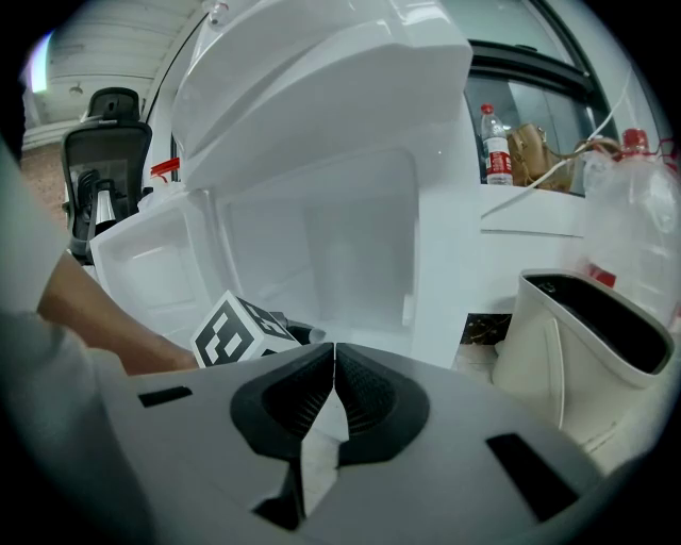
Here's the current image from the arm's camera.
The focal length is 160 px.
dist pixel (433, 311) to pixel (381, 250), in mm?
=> Looks like 182mm.
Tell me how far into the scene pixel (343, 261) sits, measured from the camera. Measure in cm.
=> I'd say 31.4cm.
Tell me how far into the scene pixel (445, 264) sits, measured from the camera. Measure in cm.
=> Estimated at 9.3cm.
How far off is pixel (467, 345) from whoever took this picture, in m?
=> 0.319m from the camera.
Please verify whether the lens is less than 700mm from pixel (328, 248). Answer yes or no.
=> Yes
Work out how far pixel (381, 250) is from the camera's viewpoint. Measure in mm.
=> Looks like 275mm.
